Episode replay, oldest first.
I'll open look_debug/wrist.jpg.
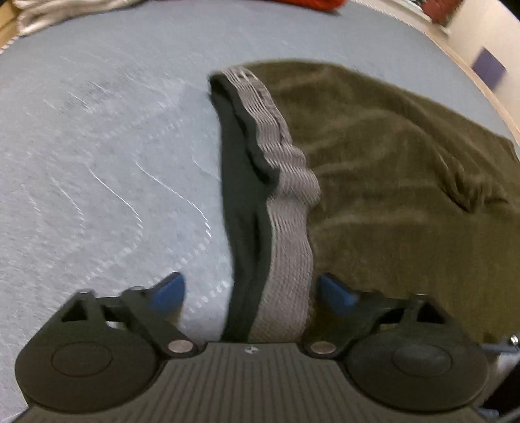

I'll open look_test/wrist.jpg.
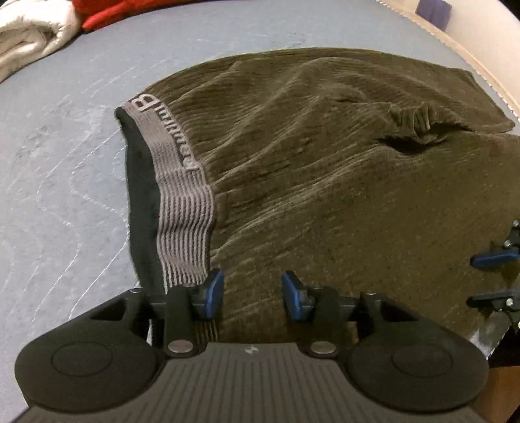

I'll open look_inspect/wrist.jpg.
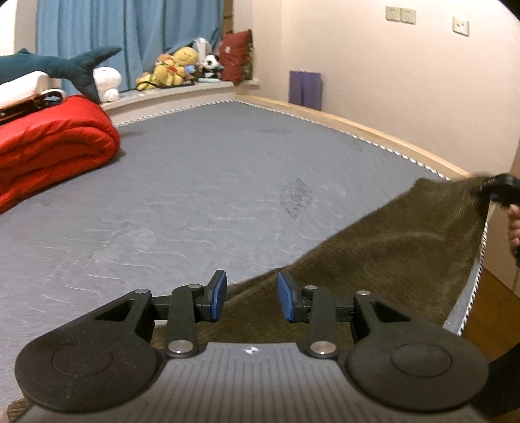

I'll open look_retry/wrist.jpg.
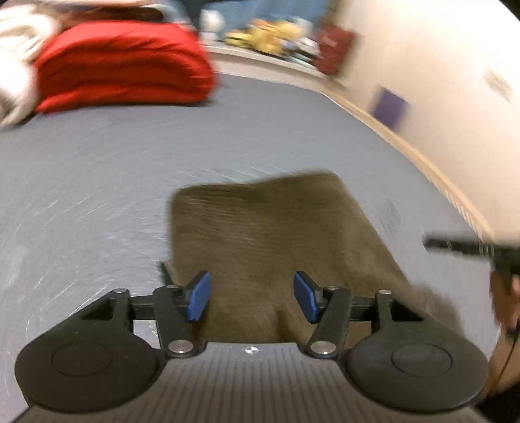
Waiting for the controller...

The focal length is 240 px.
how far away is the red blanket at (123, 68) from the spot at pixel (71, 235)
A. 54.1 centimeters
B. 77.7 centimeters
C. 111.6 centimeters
A
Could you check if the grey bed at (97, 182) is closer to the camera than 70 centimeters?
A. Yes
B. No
A
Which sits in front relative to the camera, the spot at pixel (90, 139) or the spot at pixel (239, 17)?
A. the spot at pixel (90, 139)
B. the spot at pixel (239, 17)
A
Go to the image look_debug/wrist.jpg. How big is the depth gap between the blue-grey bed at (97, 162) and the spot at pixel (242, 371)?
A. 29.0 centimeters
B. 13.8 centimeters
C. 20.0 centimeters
B
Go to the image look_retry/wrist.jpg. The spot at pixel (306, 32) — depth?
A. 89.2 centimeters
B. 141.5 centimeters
B
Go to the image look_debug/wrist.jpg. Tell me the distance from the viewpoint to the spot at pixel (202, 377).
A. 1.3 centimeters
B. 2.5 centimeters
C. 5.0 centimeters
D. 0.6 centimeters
C
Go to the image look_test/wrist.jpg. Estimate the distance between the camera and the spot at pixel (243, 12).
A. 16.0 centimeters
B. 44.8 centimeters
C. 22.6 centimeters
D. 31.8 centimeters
B
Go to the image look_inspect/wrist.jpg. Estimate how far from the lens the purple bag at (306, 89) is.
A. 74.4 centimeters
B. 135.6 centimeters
B
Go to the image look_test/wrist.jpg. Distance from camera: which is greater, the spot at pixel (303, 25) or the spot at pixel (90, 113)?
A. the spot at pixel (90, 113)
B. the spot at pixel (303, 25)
B
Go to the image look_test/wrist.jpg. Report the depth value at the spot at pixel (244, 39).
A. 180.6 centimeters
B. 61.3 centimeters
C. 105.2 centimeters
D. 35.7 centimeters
D
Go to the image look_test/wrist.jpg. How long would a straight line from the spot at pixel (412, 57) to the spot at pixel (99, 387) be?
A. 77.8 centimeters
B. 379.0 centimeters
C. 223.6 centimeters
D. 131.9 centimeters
A
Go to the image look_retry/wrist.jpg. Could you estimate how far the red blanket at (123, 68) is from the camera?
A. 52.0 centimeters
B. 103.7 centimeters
A
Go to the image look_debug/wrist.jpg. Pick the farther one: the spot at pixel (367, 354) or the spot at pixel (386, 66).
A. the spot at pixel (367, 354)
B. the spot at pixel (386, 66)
B
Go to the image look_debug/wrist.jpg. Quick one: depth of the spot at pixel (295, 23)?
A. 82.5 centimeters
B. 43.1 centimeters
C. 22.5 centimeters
B
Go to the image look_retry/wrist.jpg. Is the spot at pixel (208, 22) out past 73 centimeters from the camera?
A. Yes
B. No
A
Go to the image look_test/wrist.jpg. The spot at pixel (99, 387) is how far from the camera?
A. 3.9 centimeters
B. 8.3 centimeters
A
